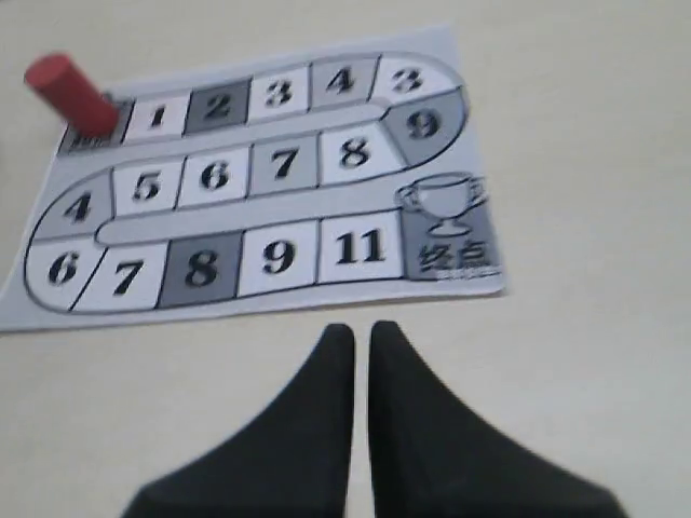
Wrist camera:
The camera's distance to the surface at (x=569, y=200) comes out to 0.274 metres.
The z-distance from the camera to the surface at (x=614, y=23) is 0.336 metres.
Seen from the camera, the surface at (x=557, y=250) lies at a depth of 0.260 metres.
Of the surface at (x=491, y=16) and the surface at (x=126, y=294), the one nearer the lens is the surface at (x=126, y=294).
